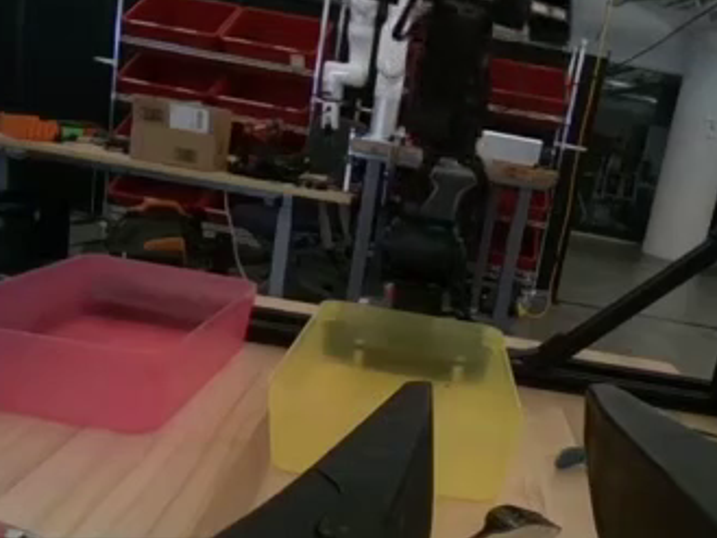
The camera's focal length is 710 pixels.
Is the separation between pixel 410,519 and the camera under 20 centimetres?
Yes
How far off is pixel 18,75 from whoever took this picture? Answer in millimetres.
About 3996 millimetres
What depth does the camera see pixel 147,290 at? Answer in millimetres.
About 783 millimetres
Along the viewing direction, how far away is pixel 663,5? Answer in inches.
About 181.8 inches
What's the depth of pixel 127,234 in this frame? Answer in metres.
About 2.871 metres
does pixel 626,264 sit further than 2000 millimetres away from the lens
Yes
